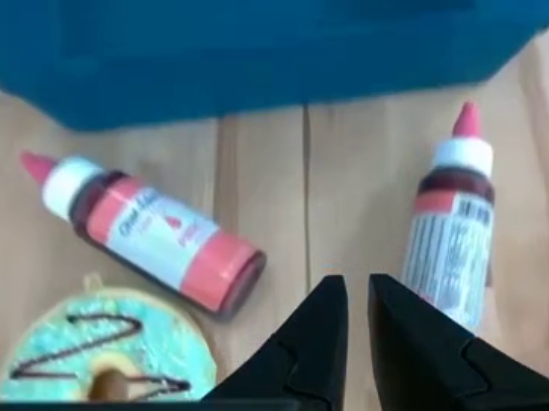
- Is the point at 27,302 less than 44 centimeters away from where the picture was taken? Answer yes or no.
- Yes.
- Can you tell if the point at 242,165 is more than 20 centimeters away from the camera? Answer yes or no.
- Yes.
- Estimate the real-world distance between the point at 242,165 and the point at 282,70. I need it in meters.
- approx 0.053 meters
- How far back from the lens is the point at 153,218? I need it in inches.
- Around 7.9 inches.
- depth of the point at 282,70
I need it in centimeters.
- 21.4 centimeters.
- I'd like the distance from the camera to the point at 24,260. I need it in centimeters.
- It's about 23.3 centimeters away.
